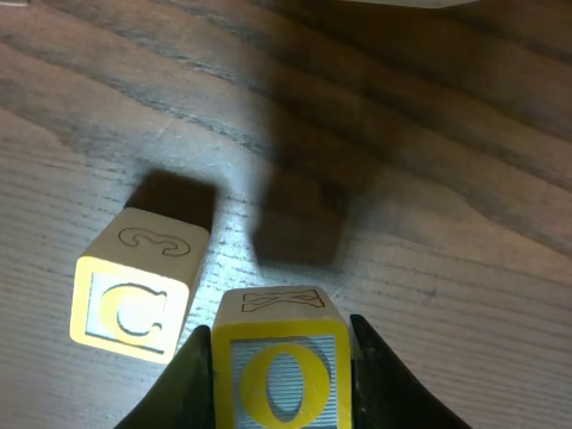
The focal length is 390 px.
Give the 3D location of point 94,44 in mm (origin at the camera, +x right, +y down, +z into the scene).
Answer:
(-52, -46, 102)

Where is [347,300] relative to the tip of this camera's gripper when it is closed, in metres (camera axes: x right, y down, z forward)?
(0.025, -0.004, 0.040)

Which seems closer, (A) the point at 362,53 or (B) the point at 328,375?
(B) the point at 328,375

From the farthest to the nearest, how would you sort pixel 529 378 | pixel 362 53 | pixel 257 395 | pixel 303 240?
pixel 529 378, pixel 303 240, pixel 362 53, pixel 257 395

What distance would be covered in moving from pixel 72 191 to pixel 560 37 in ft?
0.474

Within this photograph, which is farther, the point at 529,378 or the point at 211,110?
the point at 529,378

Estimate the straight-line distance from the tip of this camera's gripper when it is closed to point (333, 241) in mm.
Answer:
45

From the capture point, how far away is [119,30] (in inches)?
3.95

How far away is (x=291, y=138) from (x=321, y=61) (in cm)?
2.2

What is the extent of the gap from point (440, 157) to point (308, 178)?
0.039 metres

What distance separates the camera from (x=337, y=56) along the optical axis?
10.3 centimetres

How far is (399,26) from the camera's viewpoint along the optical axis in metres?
0.100

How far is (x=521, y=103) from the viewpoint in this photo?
10.8 cm

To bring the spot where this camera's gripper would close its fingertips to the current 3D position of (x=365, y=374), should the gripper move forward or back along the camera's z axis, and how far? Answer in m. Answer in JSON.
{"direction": "back", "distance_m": 0.019}

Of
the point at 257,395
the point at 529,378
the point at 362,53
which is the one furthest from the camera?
the point at 529,378

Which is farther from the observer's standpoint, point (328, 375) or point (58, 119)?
point (58, 119)

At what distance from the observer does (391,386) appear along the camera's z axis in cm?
6.4

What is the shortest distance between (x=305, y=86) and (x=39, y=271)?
0.110 metres

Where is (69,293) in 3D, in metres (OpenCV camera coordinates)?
(-0.078, 0.029, 0.136)

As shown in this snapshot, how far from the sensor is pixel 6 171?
117 mm

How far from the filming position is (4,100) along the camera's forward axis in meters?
0.108

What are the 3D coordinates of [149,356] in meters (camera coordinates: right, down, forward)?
(-0.038, 0.040, 0.107)

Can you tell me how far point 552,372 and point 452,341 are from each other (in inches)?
1.65

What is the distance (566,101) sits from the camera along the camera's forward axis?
0.107 m

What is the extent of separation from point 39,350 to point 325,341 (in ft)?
0.415

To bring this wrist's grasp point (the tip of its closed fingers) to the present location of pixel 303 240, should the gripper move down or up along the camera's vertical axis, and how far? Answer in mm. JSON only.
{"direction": "up", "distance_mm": 26}

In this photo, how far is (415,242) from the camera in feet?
0.412
